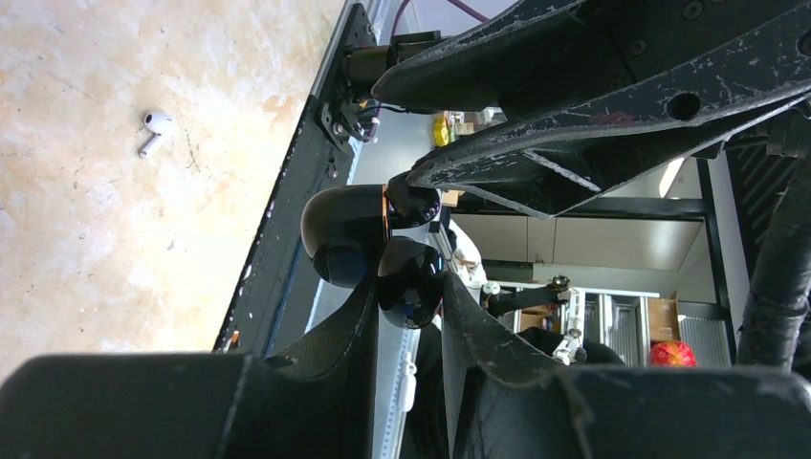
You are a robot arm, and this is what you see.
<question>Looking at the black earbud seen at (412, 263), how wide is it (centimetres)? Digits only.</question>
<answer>2.1</answer>
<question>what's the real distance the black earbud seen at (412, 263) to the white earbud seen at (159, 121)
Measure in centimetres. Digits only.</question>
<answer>22.5</answer>
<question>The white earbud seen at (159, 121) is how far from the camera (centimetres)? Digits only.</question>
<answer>26.2</answer>
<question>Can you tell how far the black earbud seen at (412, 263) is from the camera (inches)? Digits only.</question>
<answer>5.0</answer>
